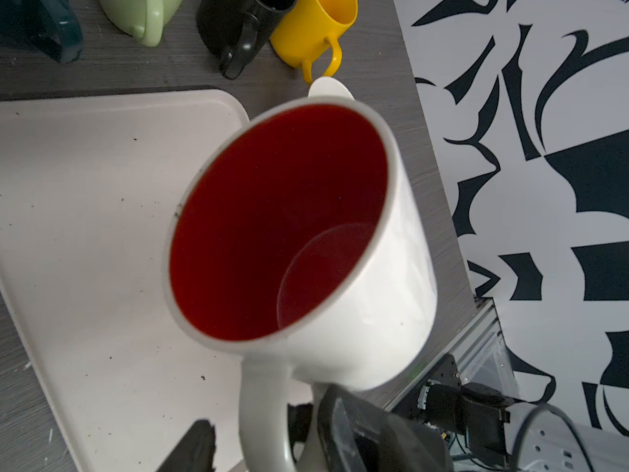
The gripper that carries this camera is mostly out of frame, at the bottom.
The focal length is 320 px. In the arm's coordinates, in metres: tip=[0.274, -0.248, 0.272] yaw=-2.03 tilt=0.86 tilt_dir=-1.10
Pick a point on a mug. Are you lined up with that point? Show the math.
Mug: at (322, 15)
Going straight down, the gripper lands at: (135, 360)
Error right in the image: about 0.152 m
Error up in the image: about 0.356 m
Image right, in the arm's axes = (cos(yaw), sin(yaw)) = (cos(-2.03), sin(-2.03)) = (-0.443, -0.896)
Image up, in the arm's axes = (-sin(yaw), cos(yaw)) = (0.896, -0.443)
Move = error right * image right + error up * image up = 0.152 * (-0.443, -0.896) + 0.356 * (0.896, -0.443) = (0.252, -0.294) m
Target = tip + move = (0.274, -0.248) + (0.252, -0.294) = (0.526, -0.542) m
Distance to move = sqrt(0.252^2 + (-0.294)^2) = 0.387 m
Lined up (within 0.02 m)? 0.387 >= 0.02, so no
